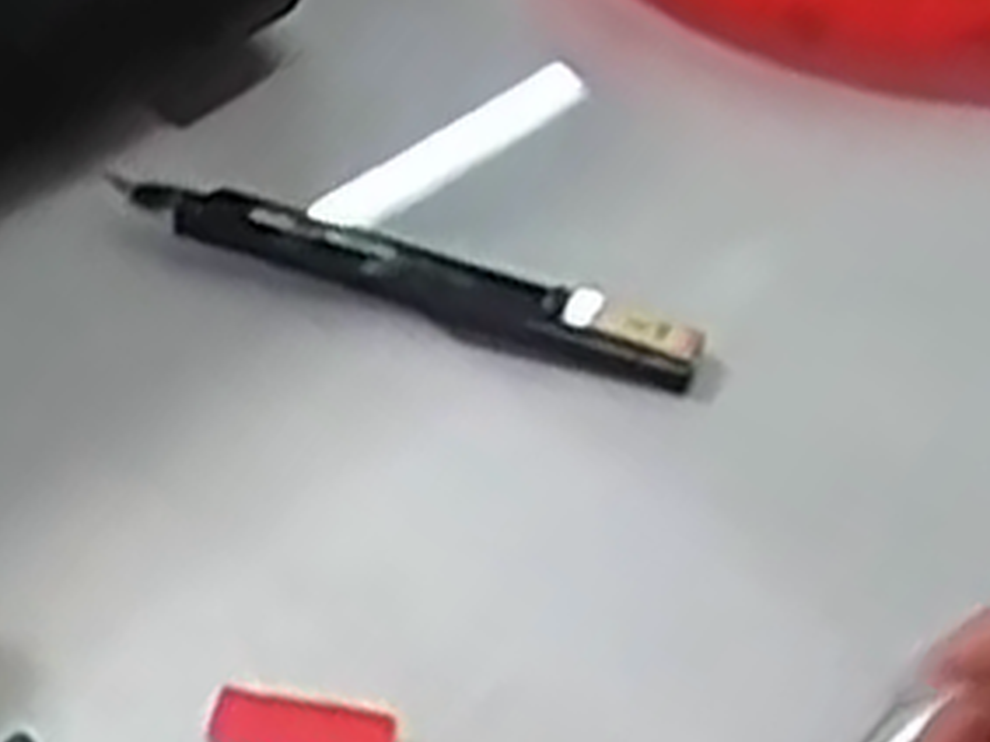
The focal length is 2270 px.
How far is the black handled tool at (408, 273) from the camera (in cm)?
51.5
